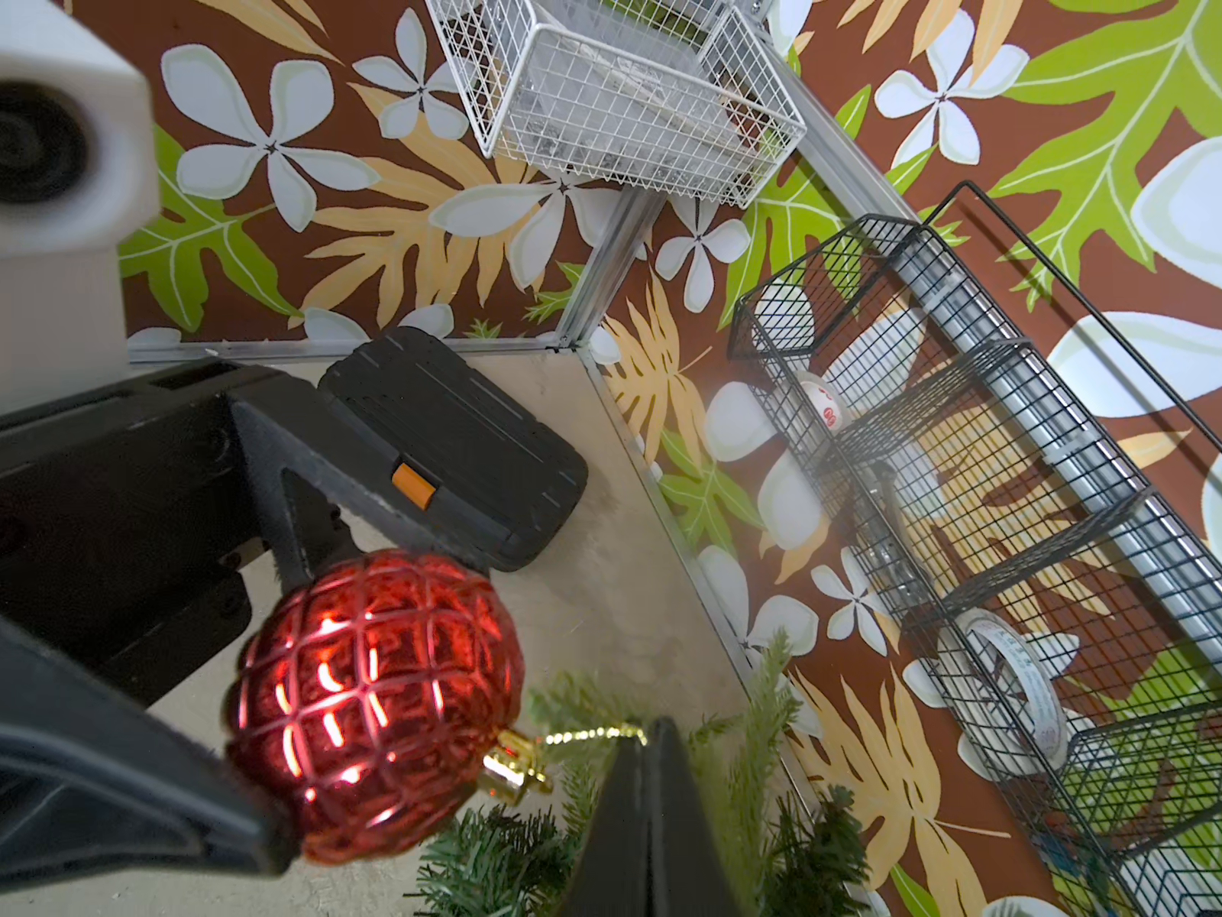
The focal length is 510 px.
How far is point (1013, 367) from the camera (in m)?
0.348
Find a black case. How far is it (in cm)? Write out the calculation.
Pixel: (405, 390)
Edges: (343, 360), (556, 531)
Apparent size = √((556 − 343)² + (531 − 360)²) = 273 px
Actual size ≈ 24.2 cm
Depth = focal length × actual size ÷ apparent size = 510 × 24.2 ÷ 273 = 45.2 cm
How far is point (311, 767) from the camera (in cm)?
8.3
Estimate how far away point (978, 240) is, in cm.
38.1
